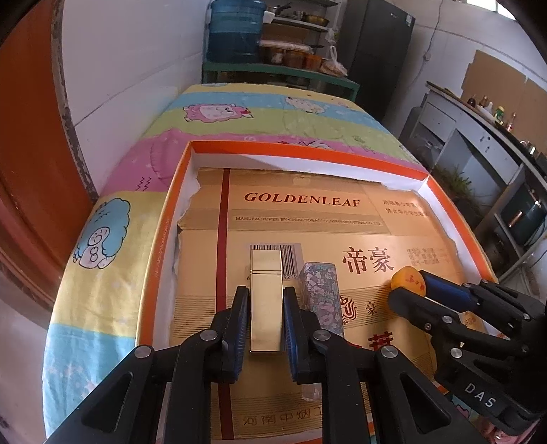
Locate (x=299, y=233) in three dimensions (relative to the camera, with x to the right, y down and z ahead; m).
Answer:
(0.020, 0.008, 0.167)

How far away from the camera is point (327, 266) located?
126 millimetres

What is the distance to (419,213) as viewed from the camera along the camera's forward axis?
0.22 m

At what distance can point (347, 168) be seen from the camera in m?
0.23

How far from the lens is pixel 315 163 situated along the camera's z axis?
0.22 meters

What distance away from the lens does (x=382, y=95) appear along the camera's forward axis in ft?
5.97

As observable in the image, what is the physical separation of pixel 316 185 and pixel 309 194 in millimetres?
20

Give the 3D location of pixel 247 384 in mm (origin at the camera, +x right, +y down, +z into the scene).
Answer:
(-14, 86, 93)

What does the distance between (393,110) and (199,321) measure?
2578mm

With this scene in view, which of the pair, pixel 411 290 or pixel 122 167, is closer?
pixel 411 290

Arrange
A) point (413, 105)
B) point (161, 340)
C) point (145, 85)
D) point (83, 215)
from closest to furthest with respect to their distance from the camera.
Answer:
1. point (161, 340)
2. point (83, 215)
3. point (145, 85)
4. point (413, 105)

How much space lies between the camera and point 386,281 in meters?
0.15

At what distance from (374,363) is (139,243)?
0.16 m

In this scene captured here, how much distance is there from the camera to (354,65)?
157.0cm

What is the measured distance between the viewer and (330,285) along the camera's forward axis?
0.387 ft

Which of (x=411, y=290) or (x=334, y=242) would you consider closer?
(x=411, y=290)

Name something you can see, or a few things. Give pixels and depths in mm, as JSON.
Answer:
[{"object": "gold lighter", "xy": [265, 295], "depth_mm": 112}, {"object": "floral lighter", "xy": [322, 298], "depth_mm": 112}, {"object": "orange tray", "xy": [158, 247], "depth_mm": 111}]

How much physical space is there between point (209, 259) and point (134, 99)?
26.9cm
